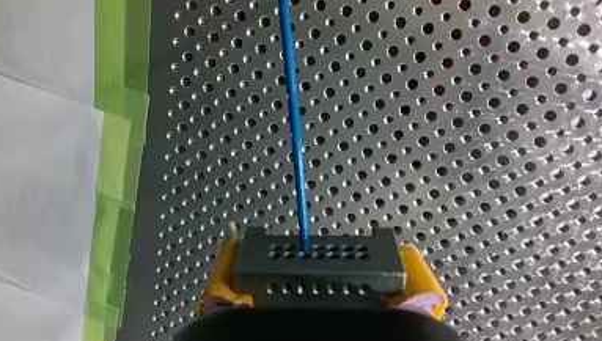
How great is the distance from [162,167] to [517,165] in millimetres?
299

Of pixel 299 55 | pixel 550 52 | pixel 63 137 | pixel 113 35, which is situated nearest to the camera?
pixel 550 52

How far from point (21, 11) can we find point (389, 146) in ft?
1.099

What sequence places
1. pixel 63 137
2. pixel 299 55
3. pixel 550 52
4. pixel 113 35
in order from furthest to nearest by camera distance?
pixel 63 137 → pixel 113 35 → pixel 299 55 → pixel 550 52

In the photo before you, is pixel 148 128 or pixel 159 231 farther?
pixel 159 231

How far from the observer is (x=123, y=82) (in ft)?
1.358

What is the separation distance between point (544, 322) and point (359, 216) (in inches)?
7.05

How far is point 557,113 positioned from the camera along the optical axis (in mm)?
338

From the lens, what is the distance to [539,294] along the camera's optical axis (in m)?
0.383

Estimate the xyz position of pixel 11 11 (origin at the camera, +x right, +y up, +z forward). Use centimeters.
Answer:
(-25.0, 13.7, 42.2)

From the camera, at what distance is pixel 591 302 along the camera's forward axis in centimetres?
37.4

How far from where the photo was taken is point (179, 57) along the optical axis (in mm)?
394

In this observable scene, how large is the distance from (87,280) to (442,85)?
402mm

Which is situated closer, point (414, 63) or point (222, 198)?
point (414, 63)

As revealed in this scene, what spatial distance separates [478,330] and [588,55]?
239mm

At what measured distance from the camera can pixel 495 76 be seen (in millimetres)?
340

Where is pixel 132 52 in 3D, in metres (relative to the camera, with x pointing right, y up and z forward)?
(-0.140, 0.098, 0.403)

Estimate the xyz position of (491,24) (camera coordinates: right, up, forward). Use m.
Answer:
(0.132, 0.101, 0.330)

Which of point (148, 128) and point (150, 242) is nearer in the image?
point (148, 128)

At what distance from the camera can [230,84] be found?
15.37 inches

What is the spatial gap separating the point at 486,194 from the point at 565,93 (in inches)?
3.56

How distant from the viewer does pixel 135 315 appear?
498 mm

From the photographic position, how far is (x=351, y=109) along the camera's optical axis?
37.3cm
